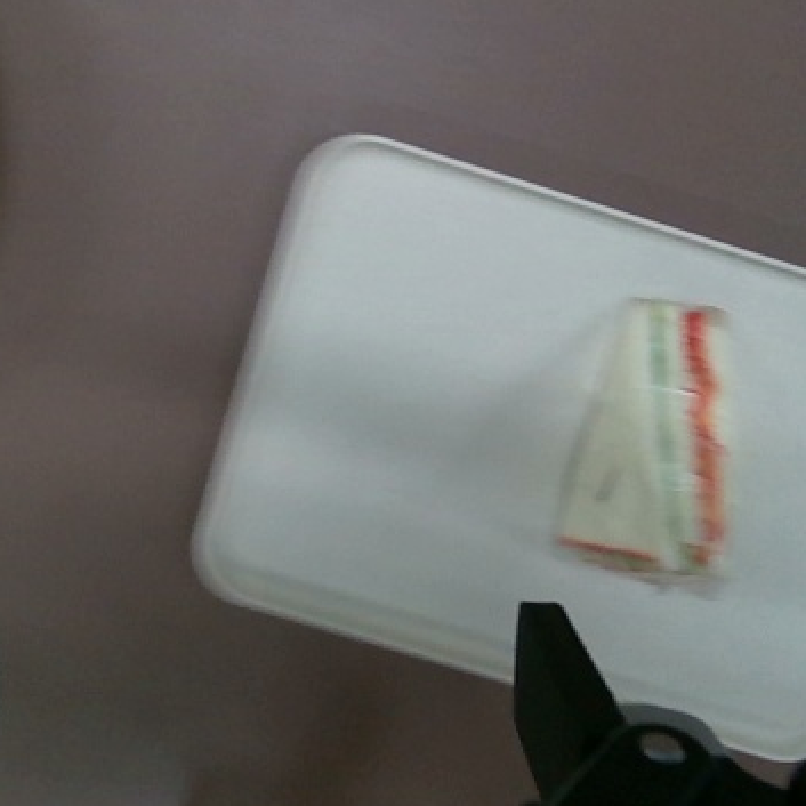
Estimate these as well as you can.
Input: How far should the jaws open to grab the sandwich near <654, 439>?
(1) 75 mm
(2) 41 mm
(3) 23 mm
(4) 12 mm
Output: 1
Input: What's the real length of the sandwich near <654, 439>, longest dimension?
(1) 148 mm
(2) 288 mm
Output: 1
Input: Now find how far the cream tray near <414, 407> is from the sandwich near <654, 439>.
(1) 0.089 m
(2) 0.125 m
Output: 2
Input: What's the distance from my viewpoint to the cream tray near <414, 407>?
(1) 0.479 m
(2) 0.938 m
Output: 1
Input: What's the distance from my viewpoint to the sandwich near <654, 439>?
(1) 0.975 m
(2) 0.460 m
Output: 2
